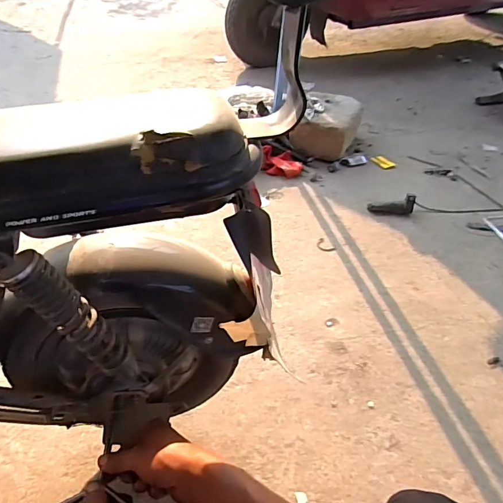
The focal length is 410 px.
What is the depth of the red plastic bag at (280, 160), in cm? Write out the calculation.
Opposite edges: (263, 158), (303, 168)
Actual size ≈ 14.6 cm
Size in the image = √((303 − 263)² + (168 − 158)²) = 41 px
Depth = focal length × actual size / size in the image = 410 × 14.6 / 41 = 146.0 cm
